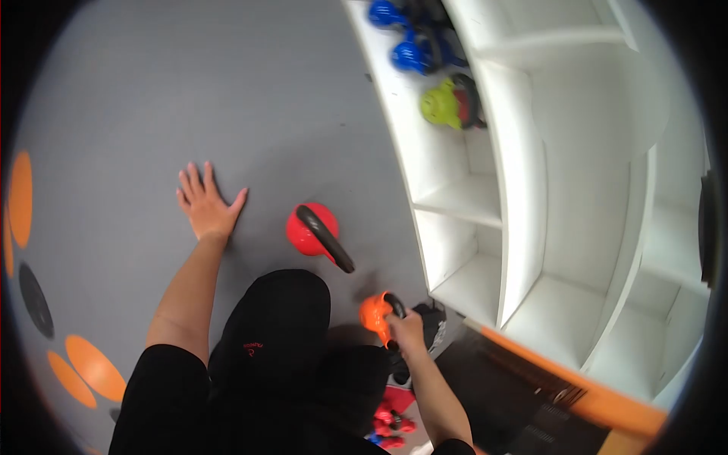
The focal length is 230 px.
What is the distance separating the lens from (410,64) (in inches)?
20.24

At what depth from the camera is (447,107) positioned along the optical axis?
1.829ft

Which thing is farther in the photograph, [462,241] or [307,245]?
[462,241]

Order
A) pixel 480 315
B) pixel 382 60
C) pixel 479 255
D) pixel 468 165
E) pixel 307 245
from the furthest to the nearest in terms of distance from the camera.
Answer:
pixel 479 255, pixel 468 165, pixel 480 315, pixel 382 60, pixel 307 245

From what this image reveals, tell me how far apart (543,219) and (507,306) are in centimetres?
29.7

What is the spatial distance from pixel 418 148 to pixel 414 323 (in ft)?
1.567

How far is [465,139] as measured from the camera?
746 mm

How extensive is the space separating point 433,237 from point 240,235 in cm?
57.7

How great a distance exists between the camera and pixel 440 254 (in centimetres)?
77.8

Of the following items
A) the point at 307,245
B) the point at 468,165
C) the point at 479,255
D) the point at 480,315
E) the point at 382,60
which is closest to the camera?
the point at 307,245

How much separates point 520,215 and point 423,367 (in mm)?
382

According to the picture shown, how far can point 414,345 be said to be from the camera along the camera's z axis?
42.4cm

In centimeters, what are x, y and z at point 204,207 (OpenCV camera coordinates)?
(-32.1, -4.4, 39.7)

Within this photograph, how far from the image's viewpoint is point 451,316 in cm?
104.9

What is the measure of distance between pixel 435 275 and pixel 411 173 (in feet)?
1.239

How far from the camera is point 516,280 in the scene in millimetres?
502

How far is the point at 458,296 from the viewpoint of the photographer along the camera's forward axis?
29.89 inches

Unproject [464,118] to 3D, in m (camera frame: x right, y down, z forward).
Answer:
(0.281, -0.301, 0.536)

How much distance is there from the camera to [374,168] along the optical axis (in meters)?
0.604

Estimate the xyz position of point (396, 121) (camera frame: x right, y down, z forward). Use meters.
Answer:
(0.099, -0.297, 0.593)

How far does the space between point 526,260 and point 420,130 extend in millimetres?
480

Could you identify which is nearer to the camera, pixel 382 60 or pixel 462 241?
pixel 382 60

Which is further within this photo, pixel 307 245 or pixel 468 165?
pixel 468 165
